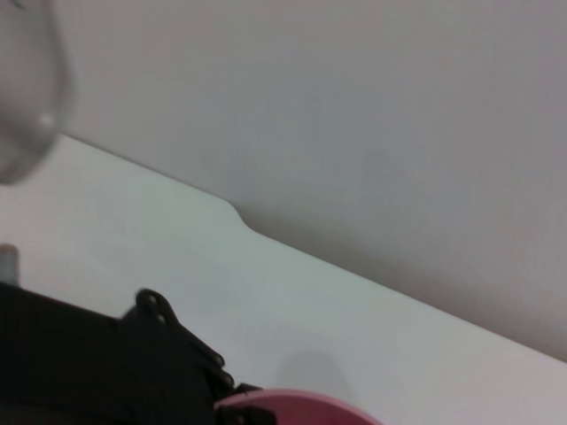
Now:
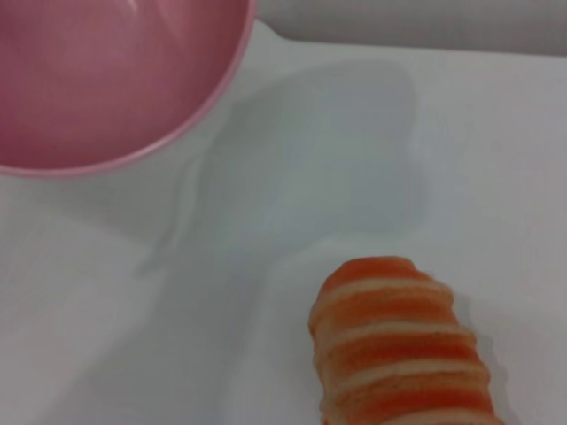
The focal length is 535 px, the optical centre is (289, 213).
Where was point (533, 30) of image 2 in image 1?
[423, 277]
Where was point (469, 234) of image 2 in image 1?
out of view
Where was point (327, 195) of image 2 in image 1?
[254, 370]
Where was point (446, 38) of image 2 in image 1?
[363, 261]
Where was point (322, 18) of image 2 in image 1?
[276, 217]
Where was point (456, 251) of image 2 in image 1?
out of view
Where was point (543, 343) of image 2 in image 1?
out of view
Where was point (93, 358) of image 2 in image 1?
out of view
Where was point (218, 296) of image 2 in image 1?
out of view
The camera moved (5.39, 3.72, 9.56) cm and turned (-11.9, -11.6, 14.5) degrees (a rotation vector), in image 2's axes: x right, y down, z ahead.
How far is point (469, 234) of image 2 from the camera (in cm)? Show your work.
Match in image 1: out of view, so can't triangulate
Estimated depth: about 29.2 cm
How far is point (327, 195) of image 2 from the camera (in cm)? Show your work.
Match in image 1: (254, 370)
Lens distortion: small
Without the rotation = (254, 370) rotated by (11.9, 11.6, -14.5) degrees = (387, 247)
Disparity in x = 387 - 327 = 60 px
Pixels from centre = 387 - 289 = 98 px
Depth = (focal length * move right - pixels from centre * move ahead) / disparity = (535 * 5.39 - 98 * 9.56) / 60 = (2883.65 - 936.88) / 60 = 1946.77 / 60 = 32.4 cm
